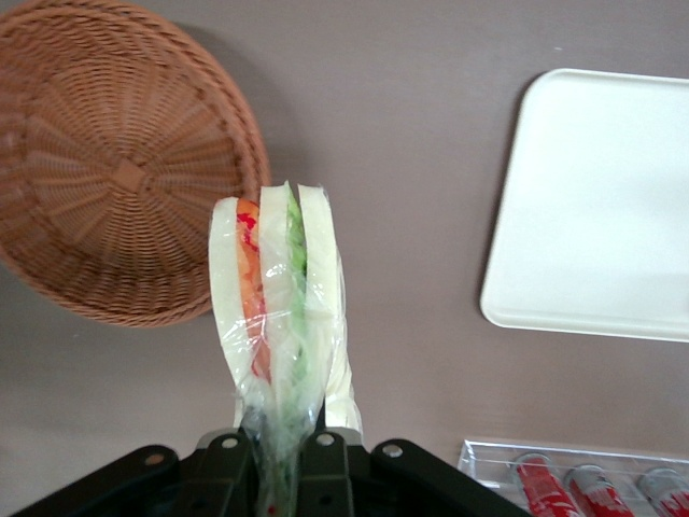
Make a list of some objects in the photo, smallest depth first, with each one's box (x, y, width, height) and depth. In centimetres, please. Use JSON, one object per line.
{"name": "brown wicker basket", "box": [0, 0, 269, 326], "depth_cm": 39.2}
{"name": "white rectangular tray", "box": [481, 69, 208, 272], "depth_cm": 43.8}
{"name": "red soda can", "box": [512, 453, 70, 64], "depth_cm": 50.4}
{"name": "red soda can", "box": [564, 464, 70, 53], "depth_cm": 53.3}

